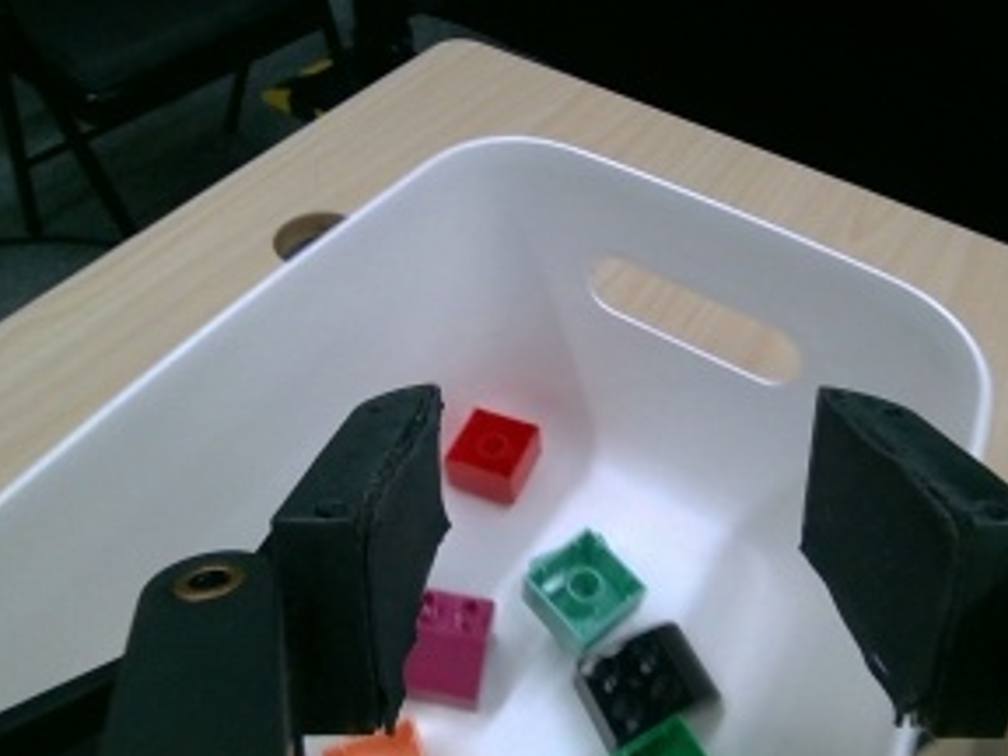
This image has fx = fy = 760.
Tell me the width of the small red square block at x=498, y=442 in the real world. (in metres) Approx. 0.034m
